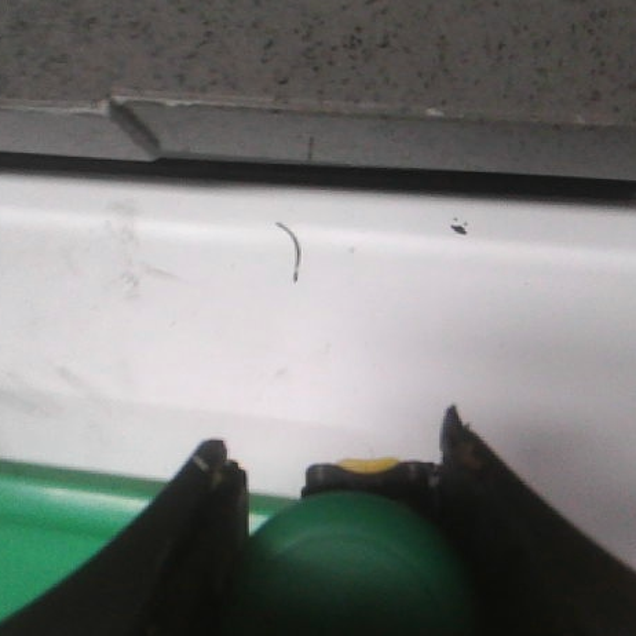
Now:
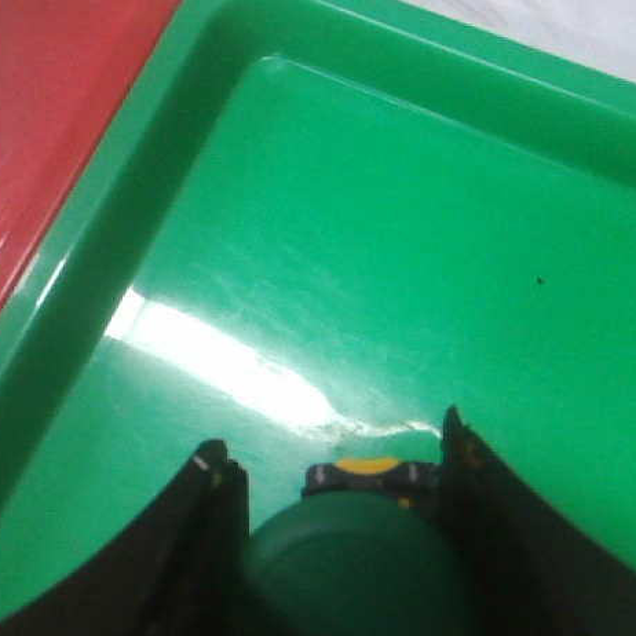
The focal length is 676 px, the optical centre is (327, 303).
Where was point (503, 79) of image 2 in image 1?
[34, 518]
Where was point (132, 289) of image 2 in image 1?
out of view
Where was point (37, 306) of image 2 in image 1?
out of view
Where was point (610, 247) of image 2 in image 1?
hidden
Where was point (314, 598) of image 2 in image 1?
moved
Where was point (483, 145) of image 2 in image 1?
[68, 542]
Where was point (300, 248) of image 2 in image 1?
out of view
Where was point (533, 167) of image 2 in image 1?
hidden
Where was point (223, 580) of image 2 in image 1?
on the gripper
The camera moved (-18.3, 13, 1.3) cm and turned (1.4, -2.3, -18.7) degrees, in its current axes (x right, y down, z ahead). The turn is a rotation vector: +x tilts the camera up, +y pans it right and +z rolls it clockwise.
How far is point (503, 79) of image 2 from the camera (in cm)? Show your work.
In image 1: (34, 518)
Lens distortion: small
Without the rotation = (34, 518) rotated by (-1.4, 2.3, 18.7) degrees = (9, 432)
Parallax in x = 9 - 503 = -494 px
Pixels from centre = 9 - 327 = -318 px
Depth = (focal length * move right - pixels from centre * move ahead) / parallax = (676 * (-18.3) - (-318) * 1.3) / (-494) = (-12370.8 - (-413.4)) / (-494) = -11957.4 / (-494) = 24.2 cm
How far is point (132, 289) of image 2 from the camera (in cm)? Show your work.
In image 1: out of view, so can't triangulate
Estimated depth ≈ 26.6 cm
